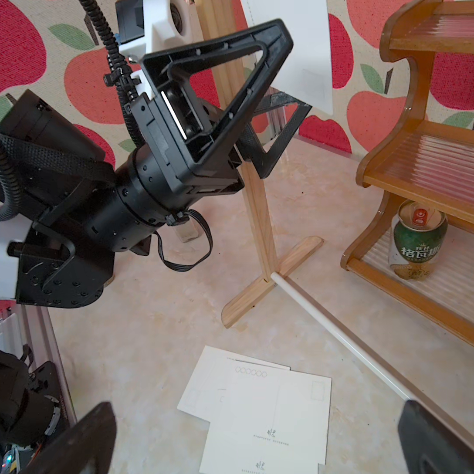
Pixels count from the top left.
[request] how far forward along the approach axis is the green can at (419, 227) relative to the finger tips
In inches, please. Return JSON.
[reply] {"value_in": 11.0}
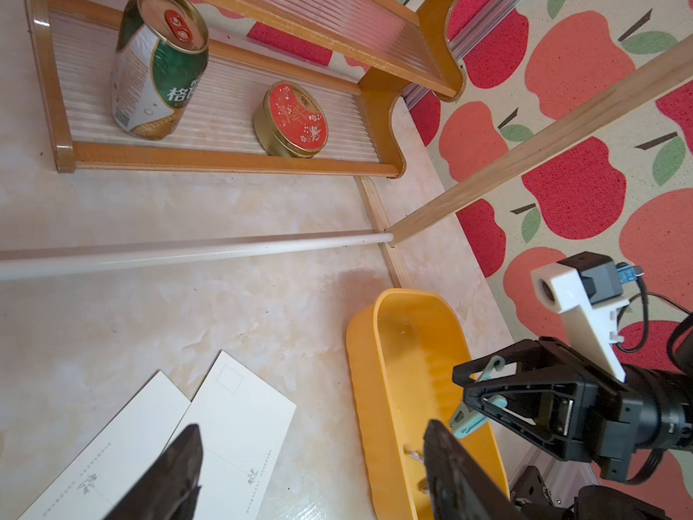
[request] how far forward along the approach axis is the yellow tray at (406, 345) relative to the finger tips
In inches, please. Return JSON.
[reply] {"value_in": 10.8}
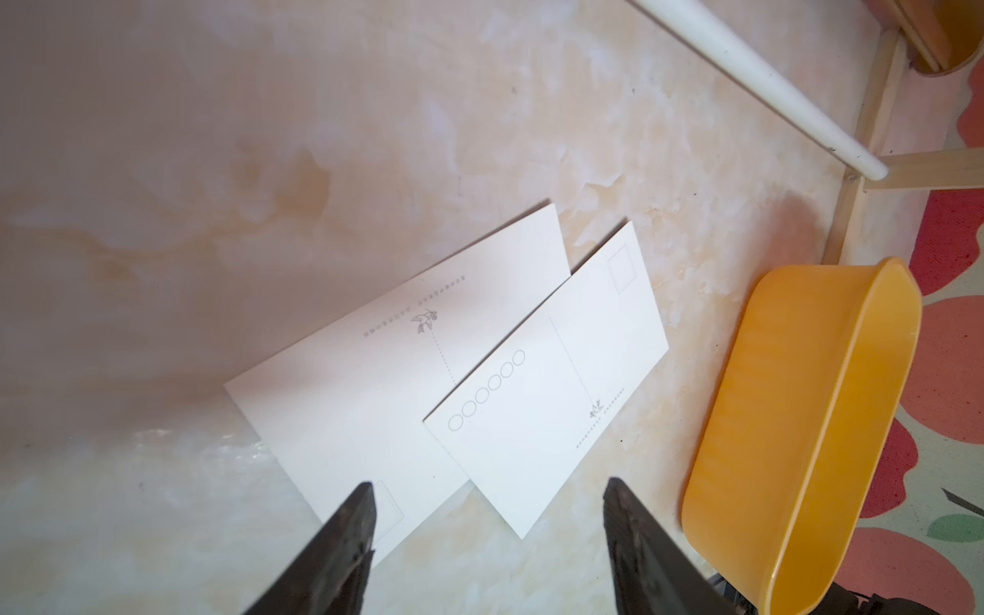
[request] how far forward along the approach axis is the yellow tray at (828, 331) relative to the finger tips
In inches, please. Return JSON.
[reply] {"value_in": 4.7}
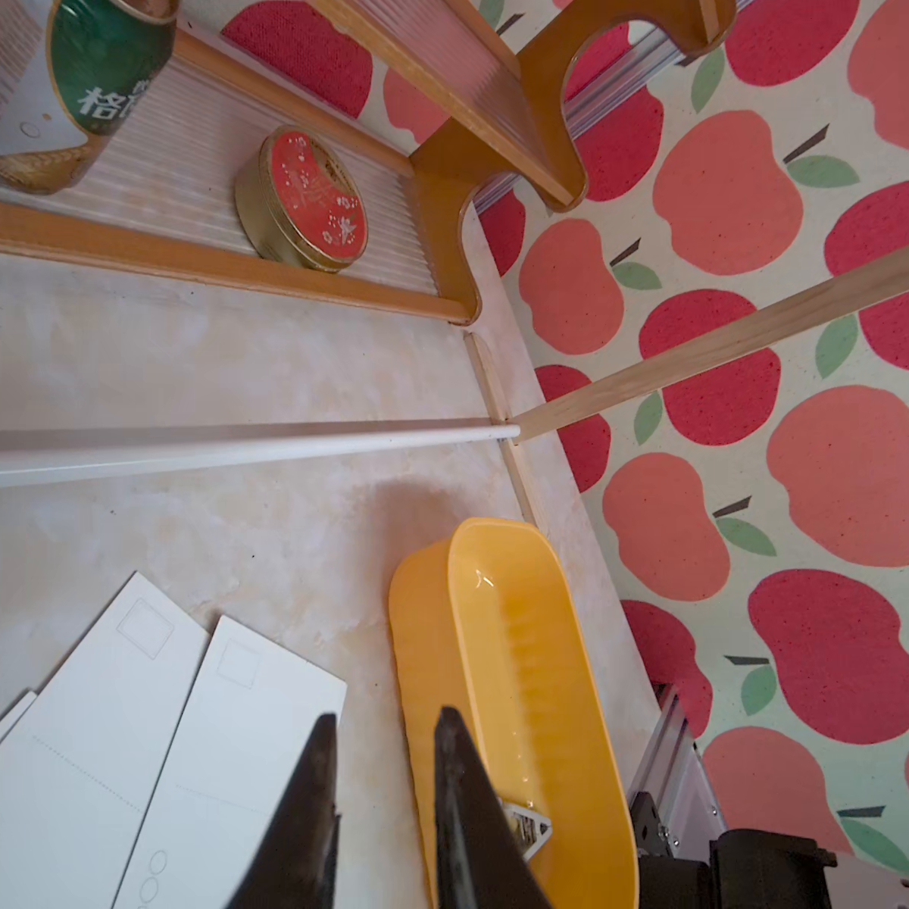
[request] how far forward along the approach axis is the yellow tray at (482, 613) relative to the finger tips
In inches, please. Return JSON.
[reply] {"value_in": 10.0}
